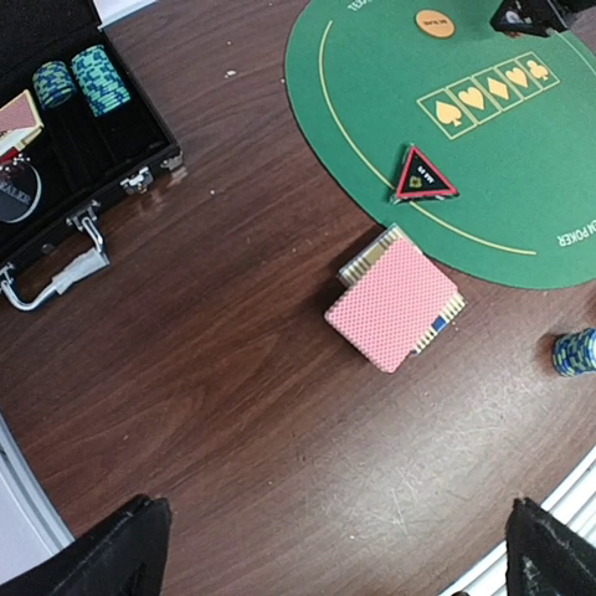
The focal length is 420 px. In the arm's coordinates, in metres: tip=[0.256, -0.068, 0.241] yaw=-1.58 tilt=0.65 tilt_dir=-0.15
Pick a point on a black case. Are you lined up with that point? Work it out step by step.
Black case: pixel (107, 170)
Where the gripper would land, going straight down: (301, 439)
Error right in the picture ≈ -0.181 m
Error up in the picture ≈ 0.222 m
Picture right, in the arm's axes = (cos(yaw), sin(yaw)) = (cos(-1.58), sin(-1.58)) = (-0.009, -1.000)
Picture up, in the arm's axes = (-sin(yaw), cos(yaw)) = (1.000, -0.009)
Move = error right * picture right + error up * picture up = -0.181 * (-0.009, -1.000) + 0.222 * (1.000, -0.009) = (0.224, 0.179) m
Target = tip + move = (0.256, -0.068) + (0.224, 0.179) = (0.480, 0.111) m
Length of the move = sqrt(0.224^2 + 0.179^2) = 0.287 m
Lined up (within 0.02 m)? 0.287 >= 0.02, so no
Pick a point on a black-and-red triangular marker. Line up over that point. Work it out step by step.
Black-and-red triangular marker: pixel (421, 180)
Where the gripper would land, going straight down: (301, 439)
Error right in the picture ≈ 0.105 m
Error up in the picture ≈ 0.226 m
Picture right, in the arm's axes = (cos(yaw), sin(yaw)) = (cos(-1.58), sin(-1.58)) = (-0.009, -1.000)
Picture up, in the arm's axes = (-sin(yaw), cos(yaw)) = (1.000, -0.009)
Move = error right * picture right + error up * picture up = 0.105 * (-0.009, -1.000) + 0.226 * (1.000, -0.009) = (0.225, -0.107) m
Target = tip + move = (0.256, -0.068) + (0.225, -0.107) = (0.481, -0.175) m
Length of the move = sqrt(0.225^2 + (-0.107)^2) = 0.249 m
Lined up already (within 0.02 m)? 0.249 >= 0.02, so no
